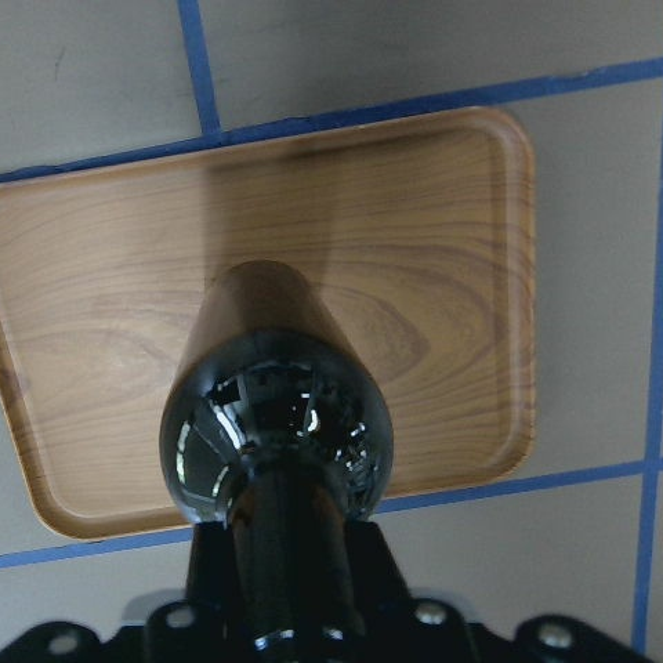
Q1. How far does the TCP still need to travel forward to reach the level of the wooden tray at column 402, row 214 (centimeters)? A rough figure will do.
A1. 20cm

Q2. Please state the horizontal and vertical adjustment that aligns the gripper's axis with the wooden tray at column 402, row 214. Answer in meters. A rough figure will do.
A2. right 0.08m; up 0.10m

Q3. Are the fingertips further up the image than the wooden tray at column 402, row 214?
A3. no

